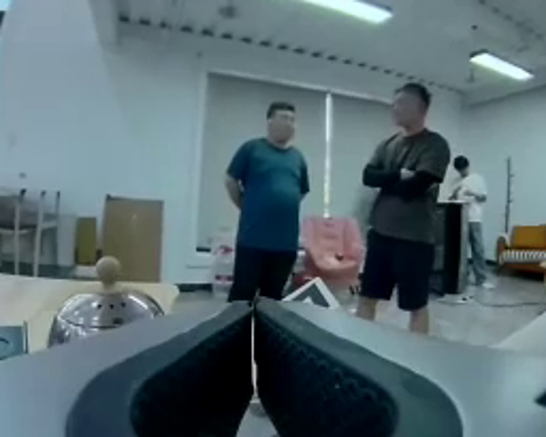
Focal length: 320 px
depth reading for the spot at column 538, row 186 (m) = 4.0
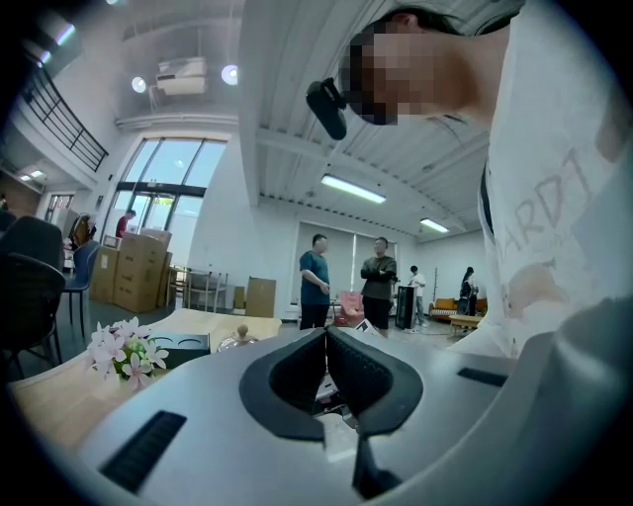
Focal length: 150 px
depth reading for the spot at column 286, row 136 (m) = 1.7
